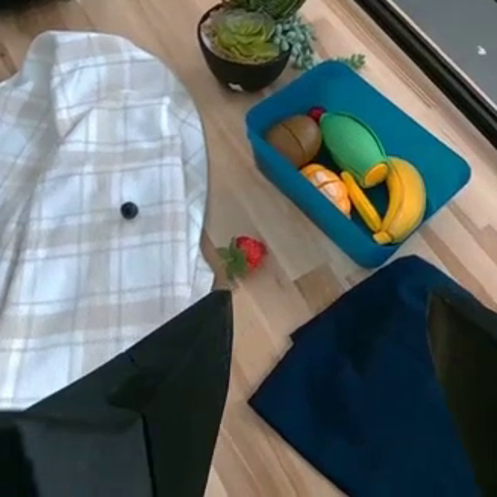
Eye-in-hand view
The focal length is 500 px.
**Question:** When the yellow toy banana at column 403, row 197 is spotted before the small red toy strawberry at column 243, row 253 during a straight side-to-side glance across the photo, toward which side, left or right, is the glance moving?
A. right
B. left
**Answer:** B

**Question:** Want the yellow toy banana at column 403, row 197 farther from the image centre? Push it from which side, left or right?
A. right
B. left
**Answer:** B

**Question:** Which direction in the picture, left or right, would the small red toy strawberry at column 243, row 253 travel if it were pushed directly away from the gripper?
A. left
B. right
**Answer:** A

